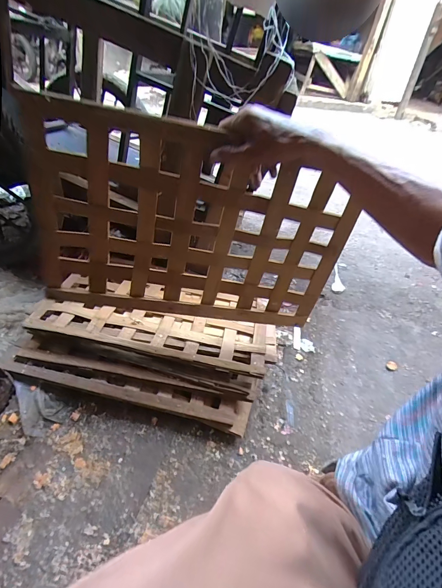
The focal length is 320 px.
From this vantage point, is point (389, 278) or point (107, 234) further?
point (389, 278)

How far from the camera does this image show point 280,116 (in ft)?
1.46

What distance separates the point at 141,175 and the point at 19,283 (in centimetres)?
65.3

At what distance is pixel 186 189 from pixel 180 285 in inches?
7.56

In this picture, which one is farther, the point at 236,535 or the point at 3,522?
the point at 3,522

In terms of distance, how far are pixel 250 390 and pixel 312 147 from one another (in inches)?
18.92

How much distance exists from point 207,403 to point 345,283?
75.8cm

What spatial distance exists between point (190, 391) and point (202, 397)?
0.03 m

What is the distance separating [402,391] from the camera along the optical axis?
2.703ft

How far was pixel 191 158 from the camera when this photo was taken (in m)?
0.48

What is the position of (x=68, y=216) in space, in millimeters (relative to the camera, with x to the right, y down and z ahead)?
(-253, -129, 526)

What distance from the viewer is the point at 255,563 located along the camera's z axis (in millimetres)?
204

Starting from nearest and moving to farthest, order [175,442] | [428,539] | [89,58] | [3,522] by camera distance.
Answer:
1. [428,539]
2. [3,522]
3. [175,442]
4. [89,58]

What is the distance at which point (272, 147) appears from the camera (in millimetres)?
439

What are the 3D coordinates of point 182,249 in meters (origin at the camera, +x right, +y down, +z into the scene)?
(-0.071, -0.082, 0.582)

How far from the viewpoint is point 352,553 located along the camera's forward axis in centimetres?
27.7

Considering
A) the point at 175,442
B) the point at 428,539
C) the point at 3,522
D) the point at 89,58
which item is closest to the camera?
the point at 428,539

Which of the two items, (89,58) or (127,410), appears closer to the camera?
(127,410)

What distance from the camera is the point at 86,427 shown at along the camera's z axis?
656 mm

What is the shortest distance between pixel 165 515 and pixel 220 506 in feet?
1.33

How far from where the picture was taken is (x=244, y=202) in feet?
1.75

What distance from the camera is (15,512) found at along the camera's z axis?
1.748ft

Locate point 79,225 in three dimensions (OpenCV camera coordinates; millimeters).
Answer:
(-241, -116, 538)
